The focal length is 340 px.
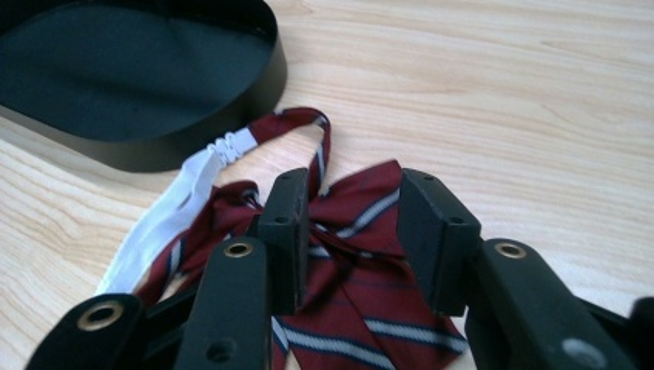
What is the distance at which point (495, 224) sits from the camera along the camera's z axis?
0.529 ft

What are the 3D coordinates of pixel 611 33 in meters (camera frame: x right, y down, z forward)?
(0.193, -0.103, 0.226)

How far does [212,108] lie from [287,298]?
17.9 centimetres

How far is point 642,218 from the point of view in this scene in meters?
0.16

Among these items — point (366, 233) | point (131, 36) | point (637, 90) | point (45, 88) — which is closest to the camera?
point (366, 233)

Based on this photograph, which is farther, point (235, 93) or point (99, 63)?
point (99, 63)

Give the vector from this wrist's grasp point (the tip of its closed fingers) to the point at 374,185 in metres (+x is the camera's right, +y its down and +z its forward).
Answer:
(0.015, -0.006, 0.056)

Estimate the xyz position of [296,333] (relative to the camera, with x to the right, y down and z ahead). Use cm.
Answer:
(-1.2, 6.1, 13.7)

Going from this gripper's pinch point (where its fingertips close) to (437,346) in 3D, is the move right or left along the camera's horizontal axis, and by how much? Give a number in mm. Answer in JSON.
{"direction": "right", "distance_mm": 34}

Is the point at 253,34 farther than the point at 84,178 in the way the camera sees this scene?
Yes

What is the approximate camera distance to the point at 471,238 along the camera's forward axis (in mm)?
73

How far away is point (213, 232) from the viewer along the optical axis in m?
0.16

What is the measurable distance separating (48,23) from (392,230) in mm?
372

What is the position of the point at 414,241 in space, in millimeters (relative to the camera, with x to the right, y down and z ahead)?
(24, 15, 91)

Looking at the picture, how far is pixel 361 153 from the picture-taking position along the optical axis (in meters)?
0.19

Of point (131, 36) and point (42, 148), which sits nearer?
point (42, 148)

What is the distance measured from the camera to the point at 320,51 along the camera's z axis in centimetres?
24.8

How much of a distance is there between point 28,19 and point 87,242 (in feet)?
0.91

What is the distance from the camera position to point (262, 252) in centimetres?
6.9

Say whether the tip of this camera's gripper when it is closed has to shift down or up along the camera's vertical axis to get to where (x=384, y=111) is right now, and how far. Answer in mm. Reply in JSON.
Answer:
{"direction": "up", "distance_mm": 52}

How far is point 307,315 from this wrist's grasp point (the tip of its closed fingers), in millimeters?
58

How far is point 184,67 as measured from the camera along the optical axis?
25.2 centimetres

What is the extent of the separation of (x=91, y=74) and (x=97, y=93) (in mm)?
27

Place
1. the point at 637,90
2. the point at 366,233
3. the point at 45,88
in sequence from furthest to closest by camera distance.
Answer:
the point at 45,88 > the point at 637,90 > the point at 366,233

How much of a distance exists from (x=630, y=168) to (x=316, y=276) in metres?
0.17

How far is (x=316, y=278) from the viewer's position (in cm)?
14.6

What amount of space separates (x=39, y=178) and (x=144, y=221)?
0.09 m
